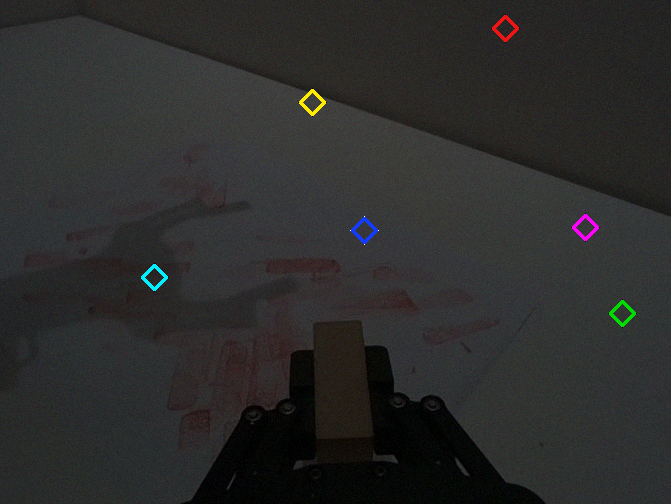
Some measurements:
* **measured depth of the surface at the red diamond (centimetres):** 35.2
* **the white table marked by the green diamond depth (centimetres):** 26.8
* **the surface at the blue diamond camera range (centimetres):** 31.6
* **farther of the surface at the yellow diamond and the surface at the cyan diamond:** surface at the yellow diamond
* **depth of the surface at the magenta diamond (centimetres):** 32.4
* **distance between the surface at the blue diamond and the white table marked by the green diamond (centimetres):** 15.4
